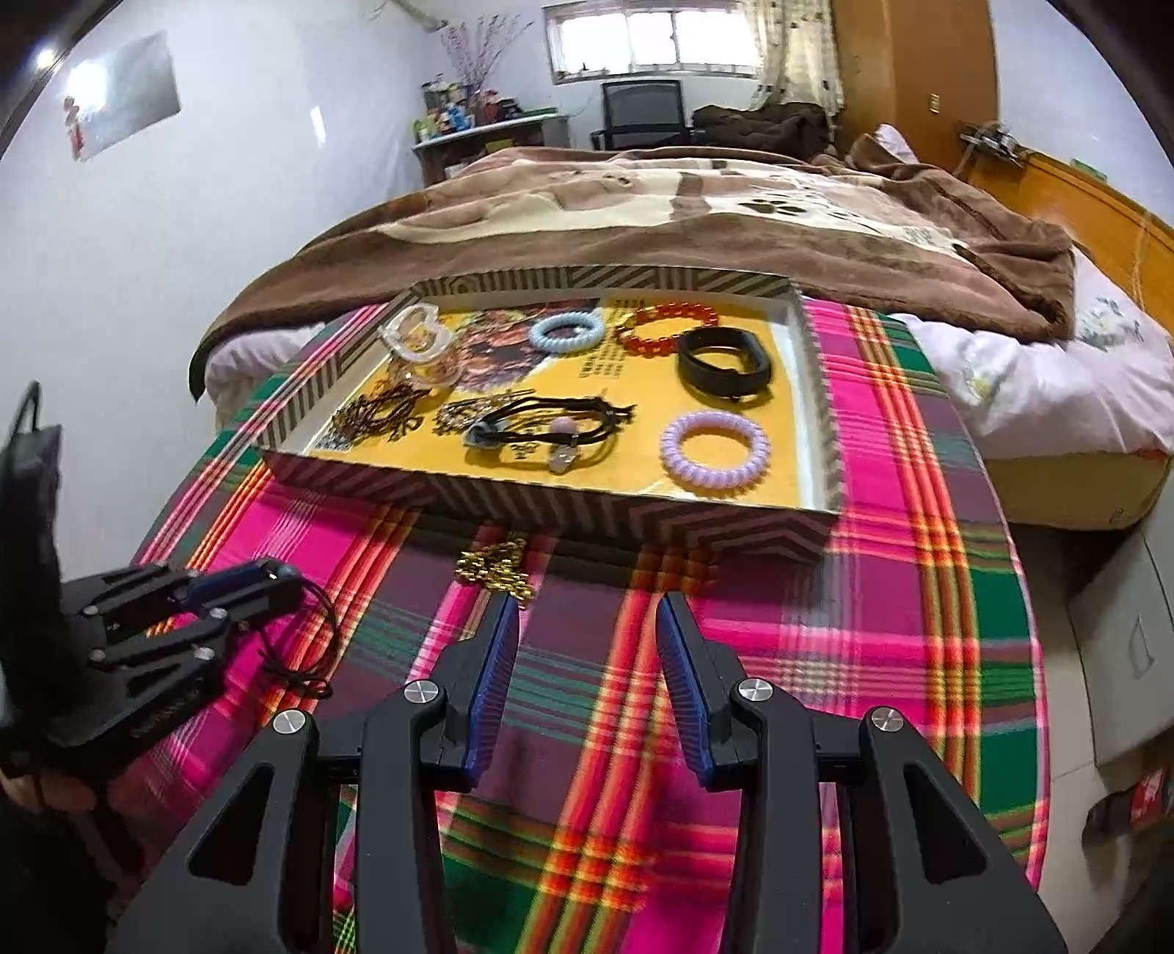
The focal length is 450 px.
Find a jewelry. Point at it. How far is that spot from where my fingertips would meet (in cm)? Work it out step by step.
Where the fingertips would meet: at (587, 617), depth: about 12.9 cm
Jewelry: at (679, 465), depth: about 20.6 cm
Ahead = object depth - fingertip depth = 20.6 - 12.9 = 7.7 cm
Right of the fingertips: about 4.3 cm
Down from the fingertips: about -4.9 cm
Straight-line distance = sqrt(ahead^2 + right^2 + down^2) = sqrt(7.7^2 + 4.3^2 + (-4.9)^2) = 10.1 cm
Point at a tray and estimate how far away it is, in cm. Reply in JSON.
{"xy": [621, 498], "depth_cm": 16.7}
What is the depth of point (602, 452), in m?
0.23
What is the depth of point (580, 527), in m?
0.19
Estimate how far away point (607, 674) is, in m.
0.15
